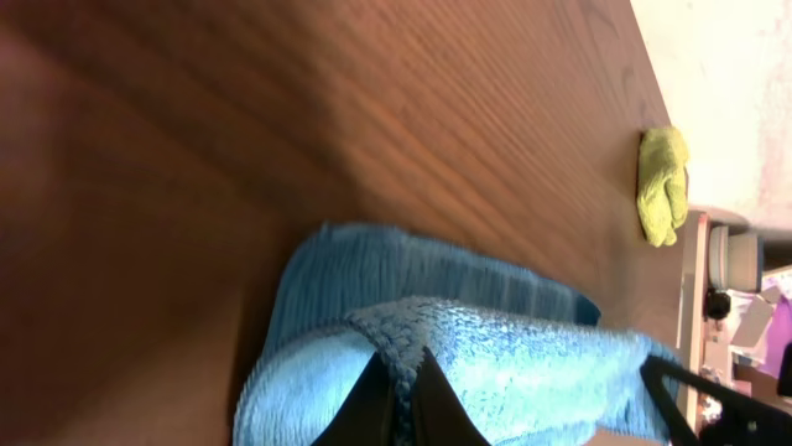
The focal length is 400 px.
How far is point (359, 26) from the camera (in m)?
0.152
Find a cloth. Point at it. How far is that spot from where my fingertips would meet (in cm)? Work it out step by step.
Where the fingertips would meet: at (393, 366), depth ≈ 9.5 cm
Cloth: at (663, 155), depth ≈ 46.7 cm
Forward = object depth − fingertip depth = 46.7 − 9.5 = 37.2 cm
Right of the fingertips ≈ 31.3 cm
Down from the fingertips ≈ -11.4 cm
Total distance = √(forward² + right² + down²) = √(37.2² + 31.3² + (-11.4)²) = 49.9 cm
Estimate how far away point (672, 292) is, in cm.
73.9
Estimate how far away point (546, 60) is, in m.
0.281
